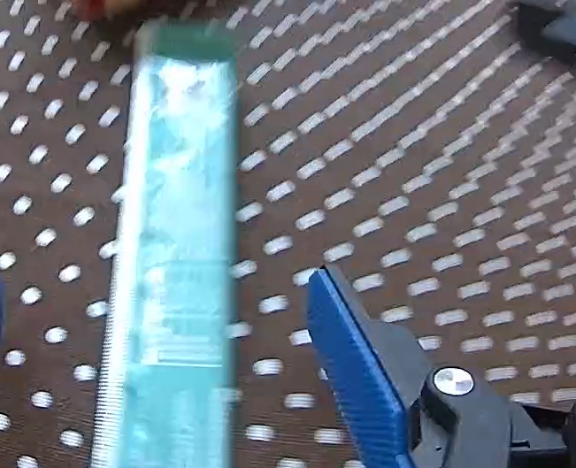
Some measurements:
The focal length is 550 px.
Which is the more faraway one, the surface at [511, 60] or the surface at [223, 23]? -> The surface at [511, 60].
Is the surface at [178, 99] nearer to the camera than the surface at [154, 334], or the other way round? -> The surface at [154, 334].
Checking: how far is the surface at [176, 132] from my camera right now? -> 15 cm.
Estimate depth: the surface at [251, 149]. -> 16 cm.
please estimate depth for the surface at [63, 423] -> 11 cm.
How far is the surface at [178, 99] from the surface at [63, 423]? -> 9 cm.
